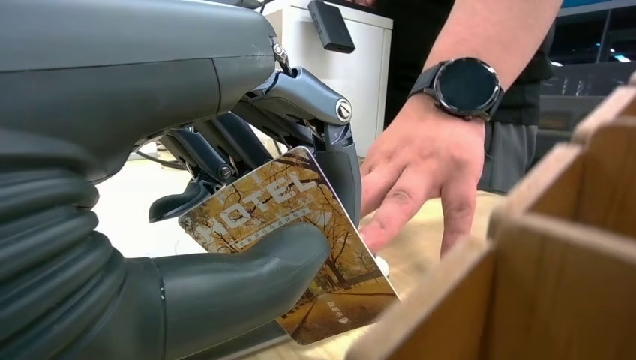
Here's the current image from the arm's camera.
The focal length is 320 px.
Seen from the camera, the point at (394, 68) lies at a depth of 55 cm.
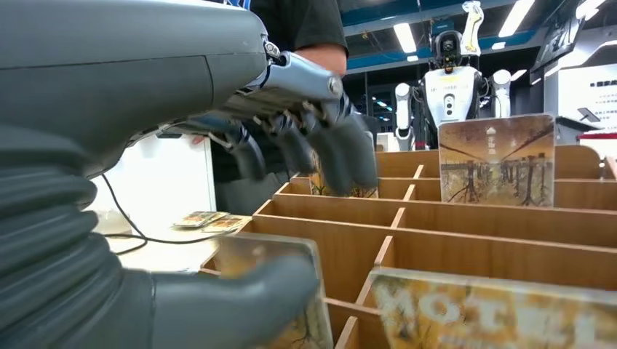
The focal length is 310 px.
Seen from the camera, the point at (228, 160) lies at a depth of 73 cm.
